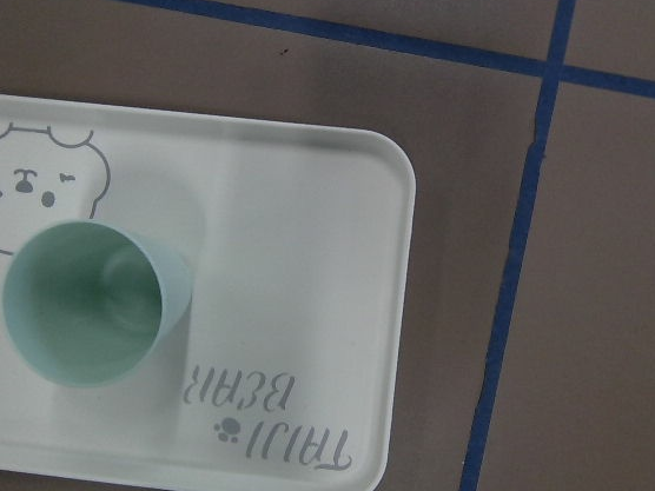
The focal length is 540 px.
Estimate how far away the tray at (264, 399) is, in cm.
31.8
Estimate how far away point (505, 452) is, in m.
0.32
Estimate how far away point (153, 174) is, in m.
0.33
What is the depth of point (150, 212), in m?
0.33
